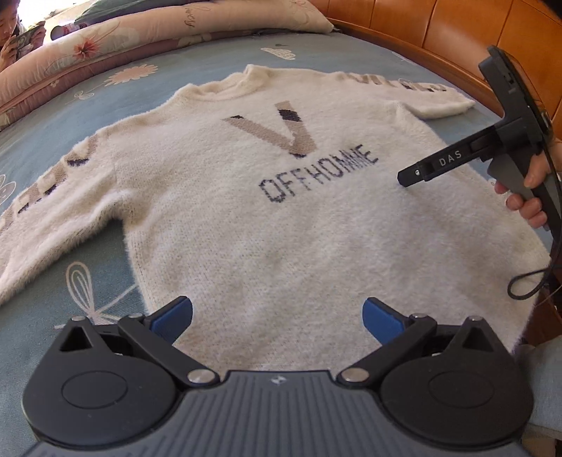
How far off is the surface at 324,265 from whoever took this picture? 0.20 meters
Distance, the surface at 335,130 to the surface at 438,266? 0.21 meters
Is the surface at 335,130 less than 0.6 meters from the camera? yep
